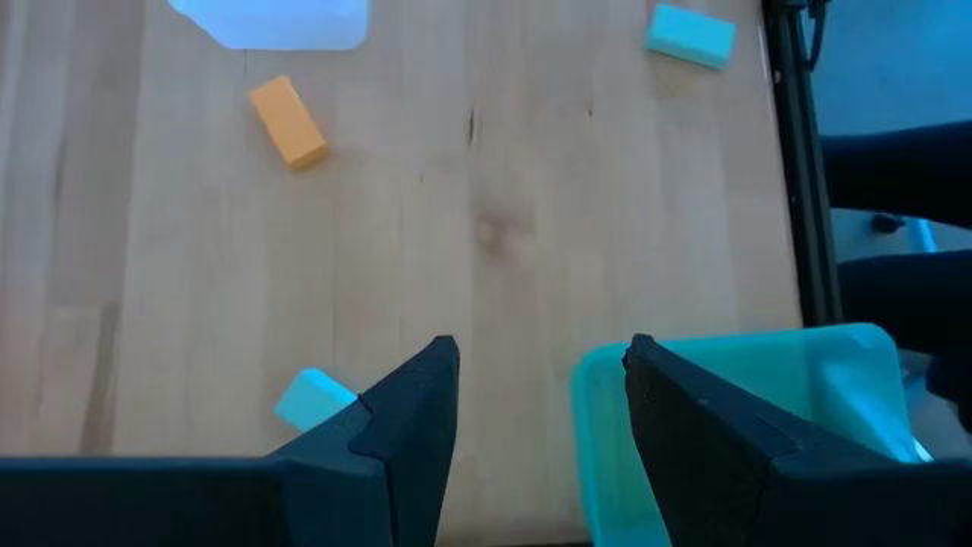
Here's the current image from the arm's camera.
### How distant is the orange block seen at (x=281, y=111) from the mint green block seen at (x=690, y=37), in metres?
0.309 metres

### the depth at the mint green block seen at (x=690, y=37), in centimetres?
37.6 centimetres

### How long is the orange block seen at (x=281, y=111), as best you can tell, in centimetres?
6.4 centimetres

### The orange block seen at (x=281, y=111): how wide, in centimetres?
3.0 centimetres

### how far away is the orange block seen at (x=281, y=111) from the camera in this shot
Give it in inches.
13.3 inches

